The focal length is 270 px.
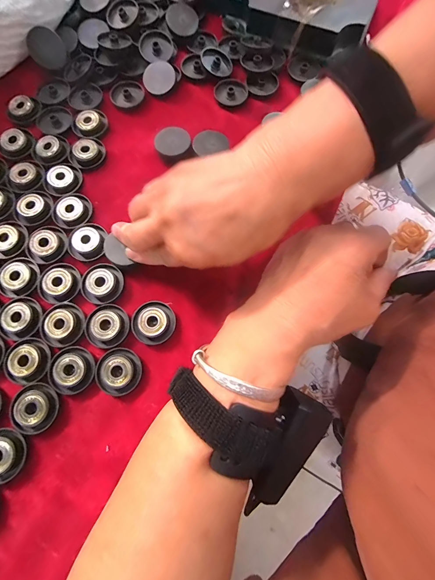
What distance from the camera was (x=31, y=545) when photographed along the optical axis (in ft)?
0.577

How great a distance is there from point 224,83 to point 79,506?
377mm

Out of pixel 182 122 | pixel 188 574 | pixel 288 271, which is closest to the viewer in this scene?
pixel 188 574

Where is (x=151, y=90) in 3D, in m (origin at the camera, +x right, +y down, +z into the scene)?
(-0.066, -0.200, 0.272)

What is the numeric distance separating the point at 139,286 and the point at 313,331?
5.41 inches

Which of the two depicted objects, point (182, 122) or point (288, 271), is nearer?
point (288, 271)

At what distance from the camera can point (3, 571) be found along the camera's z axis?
16.9cm

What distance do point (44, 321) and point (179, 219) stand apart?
139mm

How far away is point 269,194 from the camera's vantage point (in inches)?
5.93

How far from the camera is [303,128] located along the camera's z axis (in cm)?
14.0

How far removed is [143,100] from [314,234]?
226 millimetres

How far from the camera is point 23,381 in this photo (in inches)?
7.82

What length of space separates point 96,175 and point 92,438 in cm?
22.1

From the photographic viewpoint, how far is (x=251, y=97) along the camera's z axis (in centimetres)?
27.4

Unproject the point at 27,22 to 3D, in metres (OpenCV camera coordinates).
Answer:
(-0.173, -0.244, 0.249)

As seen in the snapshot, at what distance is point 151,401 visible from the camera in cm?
19.9

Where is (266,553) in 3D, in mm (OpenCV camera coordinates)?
(135, 728, 753)

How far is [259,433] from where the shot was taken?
14.5 cm

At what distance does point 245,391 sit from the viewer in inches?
5.82

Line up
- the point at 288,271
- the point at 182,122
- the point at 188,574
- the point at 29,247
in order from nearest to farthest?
the point at 188,574, the point at 288,271, the point at 29,247, the point at 182,122

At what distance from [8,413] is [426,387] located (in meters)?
0.281

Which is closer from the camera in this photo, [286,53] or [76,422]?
[76,422]
